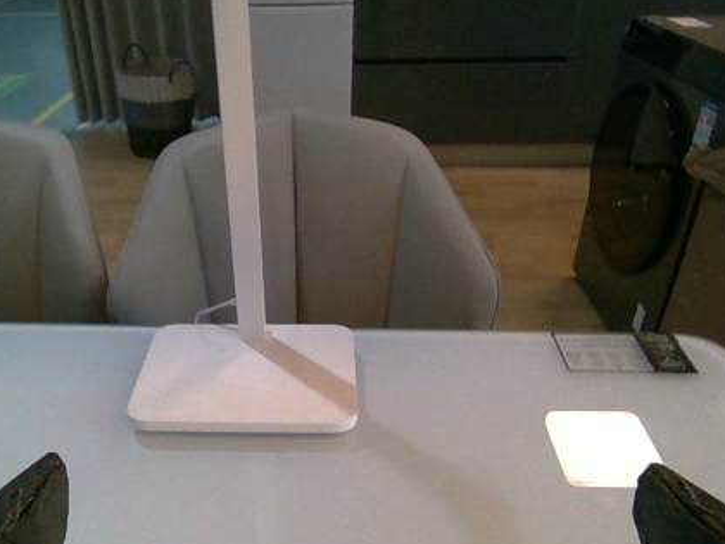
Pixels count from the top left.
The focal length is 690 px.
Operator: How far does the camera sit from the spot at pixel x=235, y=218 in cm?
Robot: 66.8 cm
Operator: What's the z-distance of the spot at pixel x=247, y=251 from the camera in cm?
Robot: 69.0 cm
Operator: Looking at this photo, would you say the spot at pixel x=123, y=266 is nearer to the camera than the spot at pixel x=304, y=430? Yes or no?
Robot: No
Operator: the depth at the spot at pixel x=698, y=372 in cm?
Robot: 77.4 cm
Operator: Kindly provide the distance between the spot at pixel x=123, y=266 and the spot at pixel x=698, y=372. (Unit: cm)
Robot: 69.6 cm
